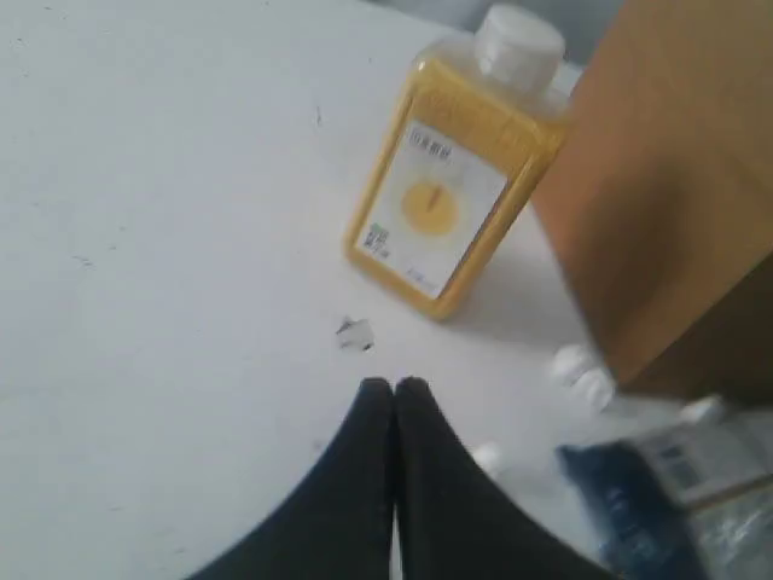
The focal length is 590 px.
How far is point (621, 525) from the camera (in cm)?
27.9
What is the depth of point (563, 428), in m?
0.33
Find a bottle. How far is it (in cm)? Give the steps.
Position in the image: (478, 126)
Edge pixels: (396, 113), (529, 195)
Size in pixels = √((529 - 396)² + (195 - 113)²) = 156 px
Real size ≈ 7.5 cm
Distance from the camera = focal length × real size / size in pixels = 590 × 7.5 / 156 = 28.4 cm
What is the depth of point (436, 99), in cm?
27.6
